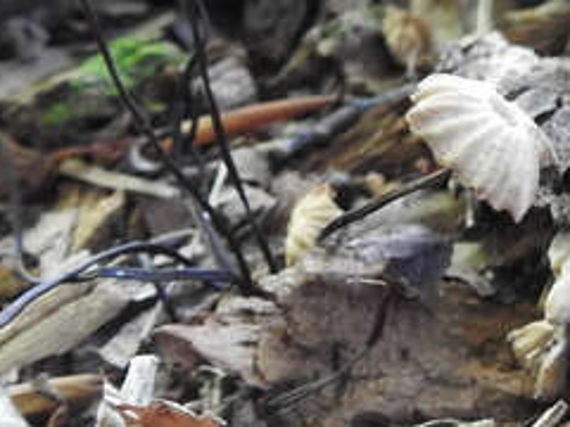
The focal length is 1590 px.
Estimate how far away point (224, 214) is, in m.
0.17
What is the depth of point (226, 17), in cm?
19.9
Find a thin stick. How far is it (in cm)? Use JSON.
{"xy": [200, 43], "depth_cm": 14.6}
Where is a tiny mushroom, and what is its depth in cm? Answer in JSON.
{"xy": [480, 141], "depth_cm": 13.0}
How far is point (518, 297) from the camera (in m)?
0.15
